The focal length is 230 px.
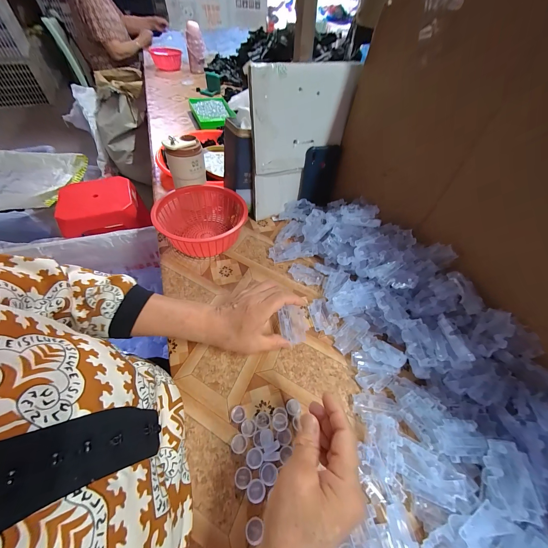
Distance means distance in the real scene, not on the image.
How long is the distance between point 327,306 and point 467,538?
0.295 metres

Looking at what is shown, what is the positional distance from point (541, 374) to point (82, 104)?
8.061ft

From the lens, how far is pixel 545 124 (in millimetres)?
394

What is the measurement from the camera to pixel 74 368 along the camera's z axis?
19.3 cm

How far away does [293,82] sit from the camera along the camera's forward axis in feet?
1.313

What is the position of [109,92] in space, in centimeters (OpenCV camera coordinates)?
(-107.7, -118.4, 152.1)

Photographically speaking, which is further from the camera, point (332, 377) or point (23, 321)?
point (332, 377)

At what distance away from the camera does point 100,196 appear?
3.290 feet

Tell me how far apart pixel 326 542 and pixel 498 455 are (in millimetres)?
241

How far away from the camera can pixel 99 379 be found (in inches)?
7.98

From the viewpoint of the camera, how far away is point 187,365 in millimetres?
358

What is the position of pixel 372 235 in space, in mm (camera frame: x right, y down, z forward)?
(182, -71, 430)

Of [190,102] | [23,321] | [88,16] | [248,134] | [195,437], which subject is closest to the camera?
[23,321]

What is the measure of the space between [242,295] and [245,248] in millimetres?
181

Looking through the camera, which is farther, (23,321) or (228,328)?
(228,328)

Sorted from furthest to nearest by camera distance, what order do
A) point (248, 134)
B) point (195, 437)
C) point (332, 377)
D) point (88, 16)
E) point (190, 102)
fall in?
point (88, 16), point (190, 102), point (248, 134), point (332, 377), point (195, 437)

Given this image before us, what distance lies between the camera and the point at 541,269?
511 mm

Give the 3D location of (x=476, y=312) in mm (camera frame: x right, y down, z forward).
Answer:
(299, 57, 344)

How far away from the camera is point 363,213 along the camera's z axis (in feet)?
1.463

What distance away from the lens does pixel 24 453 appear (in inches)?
5.59

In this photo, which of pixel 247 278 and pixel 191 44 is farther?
pixel 191 44

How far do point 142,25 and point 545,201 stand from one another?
2.705 meters

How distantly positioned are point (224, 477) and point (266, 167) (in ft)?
1.693
